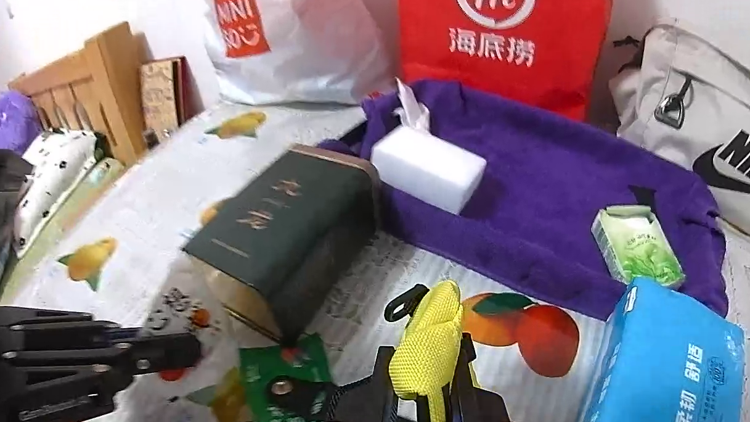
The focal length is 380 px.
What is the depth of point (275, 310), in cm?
19.4
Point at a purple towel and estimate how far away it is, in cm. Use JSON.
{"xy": [543, 200], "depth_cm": 31.9}
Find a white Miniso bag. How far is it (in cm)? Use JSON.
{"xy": [285, 8], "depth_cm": 31.2}
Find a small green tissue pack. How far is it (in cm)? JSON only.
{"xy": [638, 244], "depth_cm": 25.2}
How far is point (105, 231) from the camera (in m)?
0.294
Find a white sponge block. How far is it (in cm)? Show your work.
Position in the image: (428, 169)
Endpoints: (375, 144), (475, 189)
Apparent size = √((475 - 375)² + (189 - 144)²) = 110 px
True size ≈ 8.6 cm
Depth = focal length × true size / apparent size = 380 × 8.6 / 110 = 29.7 cm
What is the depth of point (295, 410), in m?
0.182
